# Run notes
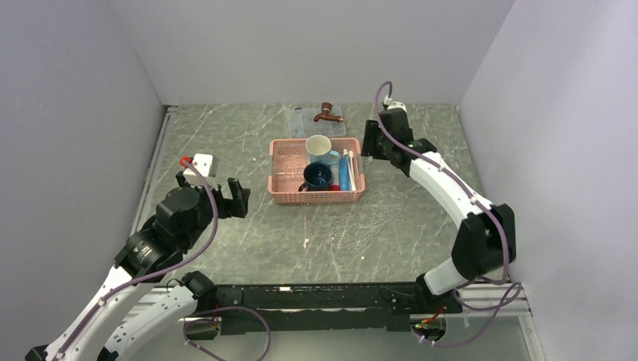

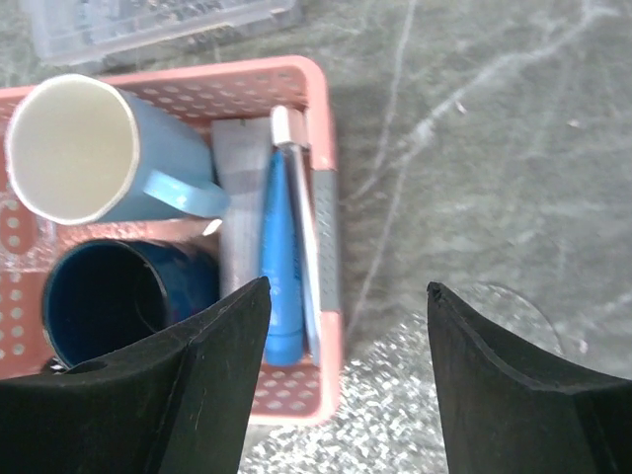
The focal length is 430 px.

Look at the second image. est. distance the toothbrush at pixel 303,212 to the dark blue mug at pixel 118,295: 15.1 centimetres
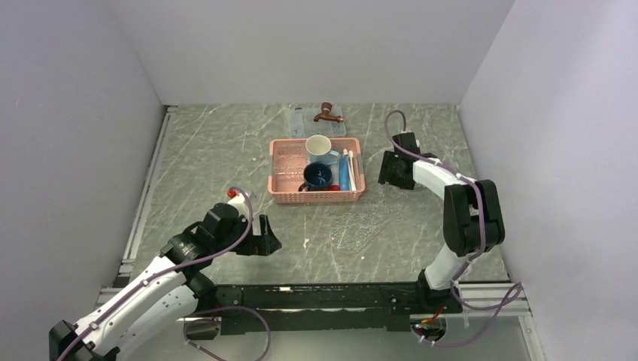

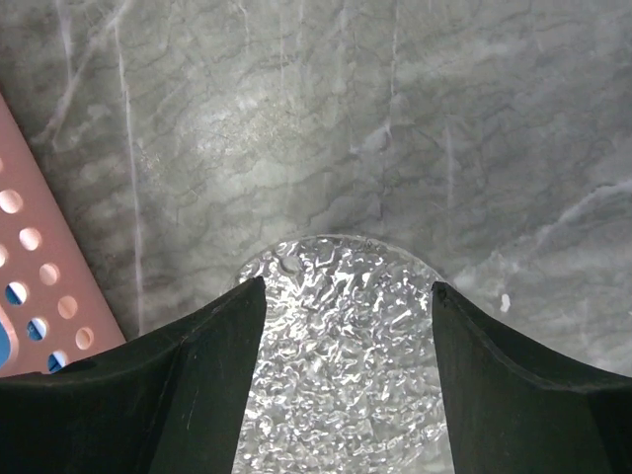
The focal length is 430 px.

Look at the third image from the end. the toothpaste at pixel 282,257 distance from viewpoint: 29.9 centimetres
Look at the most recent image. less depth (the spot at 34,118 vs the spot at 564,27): The spot at 564,27
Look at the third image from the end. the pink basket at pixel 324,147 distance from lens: 23.8 centimetres
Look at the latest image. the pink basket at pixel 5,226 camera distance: 16.0 centimetres
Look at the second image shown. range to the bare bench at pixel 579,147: 27.4 centimetres
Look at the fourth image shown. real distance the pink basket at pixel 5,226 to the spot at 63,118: 4.6 centimetres
